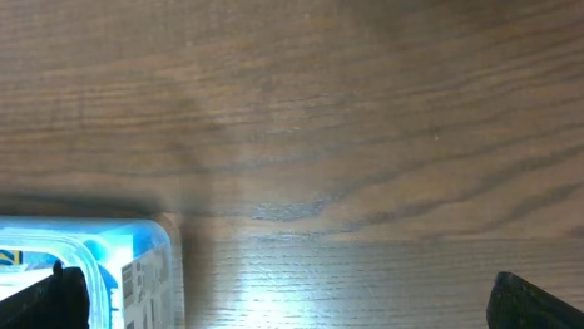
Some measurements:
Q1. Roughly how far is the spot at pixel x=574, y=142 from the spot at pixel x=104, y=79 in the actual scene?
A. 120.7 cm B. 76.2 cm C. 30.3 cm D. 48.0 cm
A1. C

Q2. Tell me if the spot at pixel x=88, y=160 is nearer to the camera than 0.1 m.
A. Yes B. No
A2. B

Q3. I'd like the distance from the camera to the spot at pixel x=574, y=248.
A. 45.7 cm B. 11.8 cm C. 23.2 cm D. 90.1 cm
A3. C

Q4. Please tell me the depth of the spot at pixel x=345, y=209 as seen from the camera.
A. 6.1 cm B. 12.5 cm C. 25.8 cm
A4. C

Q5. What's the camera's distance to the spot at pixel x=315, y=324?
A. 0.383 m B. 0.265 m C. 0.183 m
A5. B

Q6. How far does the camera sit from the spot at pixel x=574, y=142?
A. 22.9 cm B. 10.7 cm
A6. A

